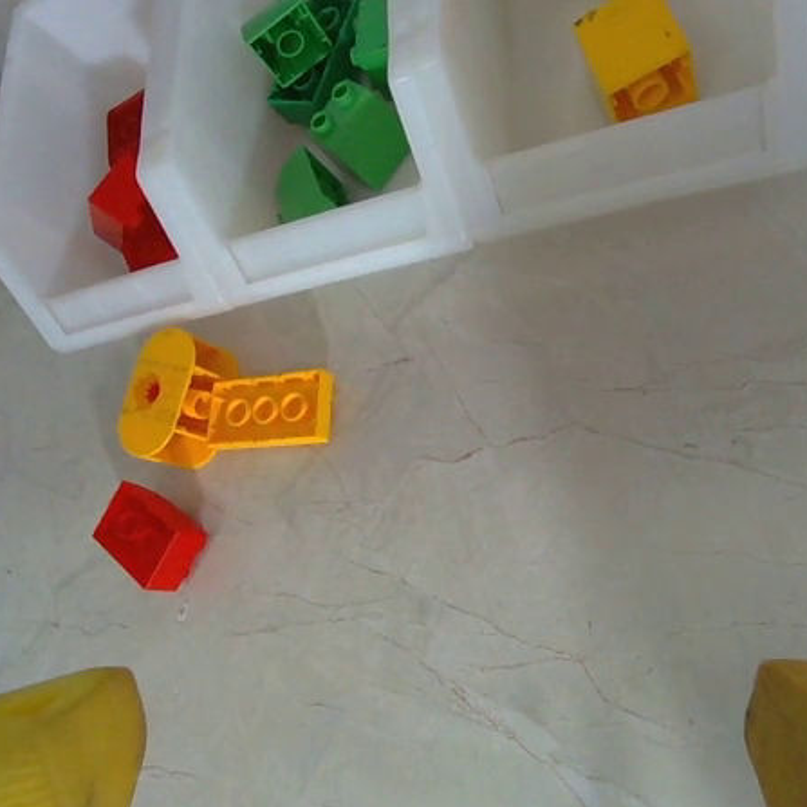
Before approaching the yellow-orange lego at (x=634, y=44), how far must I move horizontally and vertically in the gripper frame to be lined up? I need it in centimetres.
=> 7.1 centimeters right and 8.7 centimeters up
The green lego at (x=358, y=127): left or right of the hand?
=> left
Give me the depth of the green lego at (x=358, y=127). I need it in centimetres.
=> about 31.7 centimeters
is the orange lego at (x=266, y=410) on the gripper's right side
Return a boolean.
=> false
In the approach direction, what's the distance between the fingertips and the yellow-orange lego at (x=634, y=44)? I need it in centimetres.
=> about 22.5 centimeters
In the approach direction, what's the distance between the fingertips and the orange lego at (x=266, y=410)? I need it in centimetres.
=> about 23.0 centimeters
